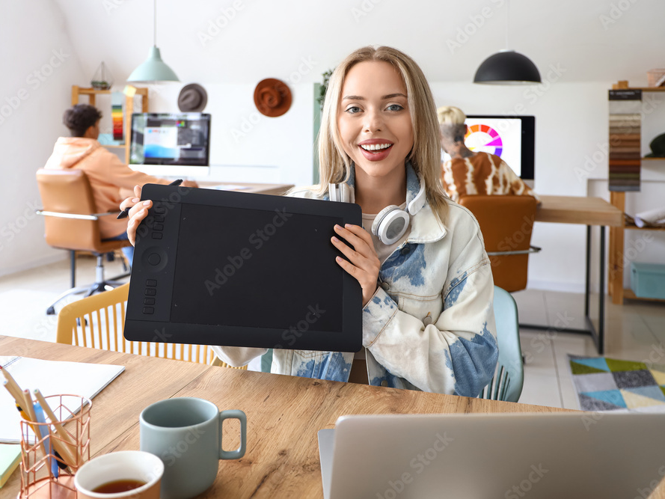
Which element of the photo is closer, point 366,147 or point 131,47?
point 366,147

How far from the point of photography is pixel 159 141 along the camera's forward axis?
174 inches

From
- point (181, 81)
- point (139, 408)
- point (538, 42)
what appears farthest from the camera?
point (181, 81)

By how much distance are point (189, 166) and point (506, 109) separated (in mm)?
2456

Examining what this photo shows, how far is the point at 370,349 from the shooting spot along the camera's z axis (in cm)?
106

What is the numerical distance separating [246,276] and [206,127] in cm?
366

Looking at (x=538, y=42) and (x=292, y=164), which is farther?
(x=292, y=164)

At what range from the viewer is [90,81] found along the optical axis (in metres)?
5.36

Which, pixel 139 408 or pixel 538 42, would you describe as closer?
pixel 139 408

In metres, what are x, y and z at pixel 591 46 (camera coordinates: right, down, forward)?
(1.83, -1.44, 4.16)

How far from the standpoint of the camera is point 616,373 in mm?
2872

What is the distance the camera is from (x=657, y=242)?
4315 millimetres

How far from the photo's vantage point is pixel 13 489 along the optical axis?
669mm

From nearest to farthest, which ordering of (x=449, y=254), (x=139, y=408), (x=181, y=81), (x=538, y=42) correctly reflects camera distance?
(x=139, y=408) → (x=449, y=254) → (x=538, y=42) → (x=181, y=81)

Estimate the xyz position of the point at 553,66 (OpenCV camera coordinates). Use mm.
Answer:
(1630, -1349, 4334)

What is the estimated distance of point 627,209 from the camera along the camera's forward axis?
14.3ft

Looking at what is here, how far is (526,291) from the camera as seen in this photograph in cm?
452

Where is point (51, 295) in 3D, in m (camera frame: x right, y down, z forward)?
(-1.95, 0.32, 3.98)

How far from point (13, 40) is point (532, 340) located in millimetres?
4324

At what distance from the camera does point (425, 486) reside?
561 millimetres

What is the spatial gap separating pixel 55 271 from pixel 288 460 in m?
4.56

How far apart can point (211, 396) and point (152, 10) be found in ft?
15.0

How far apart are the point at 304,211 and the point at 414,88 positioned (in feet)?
1.38
